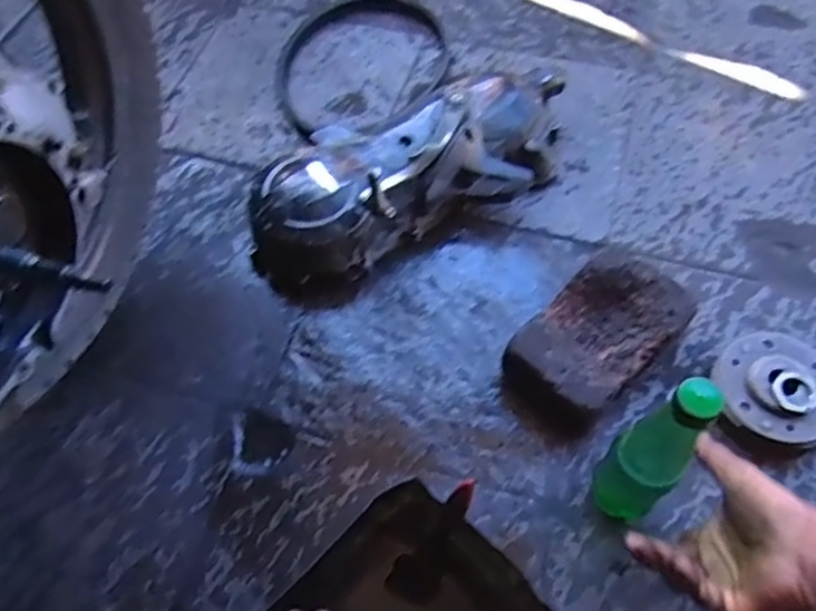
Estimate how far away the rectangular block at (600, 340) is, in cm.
67.4
